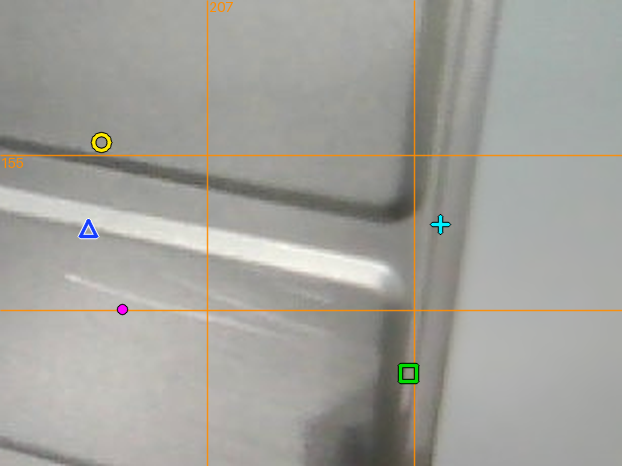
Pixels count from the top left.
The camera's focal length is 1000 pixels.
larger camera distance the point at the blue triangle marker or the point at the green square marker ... point at the blue triangle marker
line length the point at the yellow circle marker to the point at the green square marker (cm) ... 6
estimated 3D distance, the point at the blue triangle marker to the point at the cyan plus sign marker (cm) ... 6
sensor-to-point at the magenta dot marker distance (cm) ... 15
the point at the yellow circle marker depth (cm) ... 15
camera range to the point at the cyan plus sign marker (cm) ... 12
